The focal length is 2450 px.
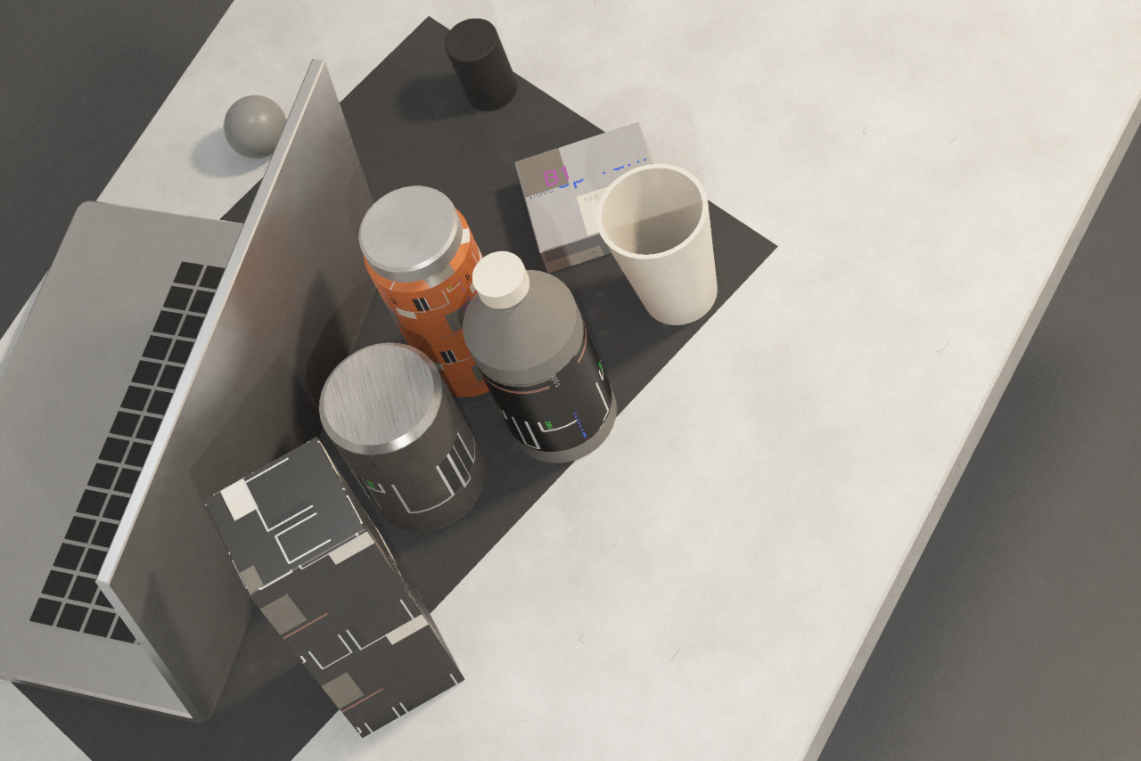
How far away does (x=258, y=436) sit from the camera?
4.702ft

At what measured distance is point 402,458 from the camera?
140.8cm

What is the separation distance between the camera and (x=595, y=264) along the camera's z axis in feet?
5.116

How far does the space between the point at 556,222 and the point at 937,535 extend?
26.92 inches

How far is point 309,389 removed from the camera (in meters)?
1.503

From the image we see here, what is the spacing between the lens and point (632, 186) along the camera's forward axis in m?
1.479

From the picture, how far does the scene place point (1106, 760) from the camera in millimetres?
1976

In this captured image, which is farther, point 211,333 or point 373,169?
point 373,169

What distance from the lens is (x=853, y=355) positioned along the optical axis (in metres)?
1.486

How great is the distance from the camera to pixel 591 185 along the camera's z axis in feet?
5.111

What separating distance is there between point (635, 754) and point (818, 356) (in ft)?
0.896

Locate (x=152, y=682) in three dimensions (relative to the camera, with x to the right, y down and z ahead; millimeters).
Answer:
(-250, 181, 1467)

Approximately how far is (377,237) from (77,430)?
0.916 ft

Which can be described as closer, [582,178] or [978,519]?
[582,178]

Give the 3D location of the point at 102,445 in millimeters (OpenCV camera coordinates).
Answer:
(-297, 41, 1559)

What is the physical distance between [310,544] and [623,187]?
33.5cm

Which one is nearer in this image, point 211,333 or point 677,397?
point 211,333
